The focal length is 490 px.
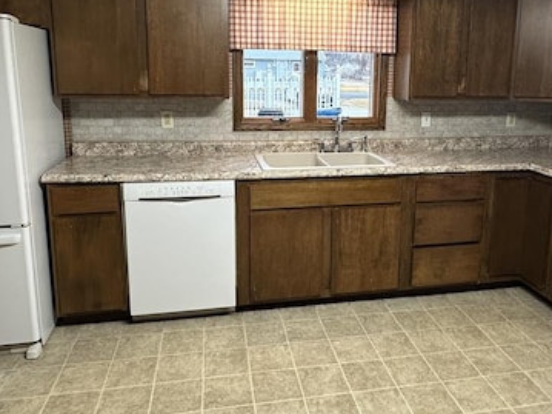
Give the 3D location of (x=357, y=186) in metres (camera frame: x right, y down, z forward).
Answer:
(0.52, -0.13, 3.04)

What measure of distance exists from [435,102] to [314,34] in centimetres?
109

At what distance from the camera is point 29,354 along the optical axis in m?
2.79

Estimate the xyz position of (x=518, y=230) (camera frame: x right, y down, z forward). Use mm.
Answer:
(1672, 154, 3254)

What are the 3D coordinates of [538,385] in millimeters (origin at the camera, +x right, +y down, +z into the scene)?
(1299, 870, 2405)

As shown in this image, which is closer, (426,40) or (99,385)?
(99,385)

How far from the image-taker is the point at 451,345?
277cm

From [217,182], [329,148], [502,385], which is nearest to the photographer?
[502,385]

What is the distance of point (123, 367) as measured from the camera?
106 inches

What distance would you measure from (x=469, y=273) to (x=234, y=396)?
1825 millimetres

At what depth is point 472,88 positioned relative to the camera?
3344mm

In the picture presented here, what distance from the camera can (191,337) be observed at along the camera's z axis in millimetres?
2955

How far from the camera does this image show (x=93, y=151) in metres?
3.31

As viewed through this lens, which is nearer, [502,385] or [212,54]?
[502,385]

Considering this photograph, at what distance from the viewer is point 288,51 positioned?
3.37m

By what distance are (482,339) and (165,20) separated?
2663 millimetres

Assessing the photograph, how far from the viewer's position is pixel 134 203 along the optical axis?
2.87 m

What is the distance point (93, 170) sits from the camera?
292 centimetres

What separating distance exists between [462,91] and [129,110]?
2308 mm

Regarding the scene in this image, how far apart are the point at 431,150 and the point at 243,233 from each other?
1622mm

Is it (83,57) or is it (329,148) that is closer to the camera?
(83,57)

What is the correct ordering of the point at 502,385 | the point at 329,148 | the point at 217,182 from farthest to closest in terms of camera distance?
1. the point at 329,148
2. the point at 217,182
3. the point at 502,385

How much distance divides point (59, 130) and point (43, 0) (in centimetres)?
76
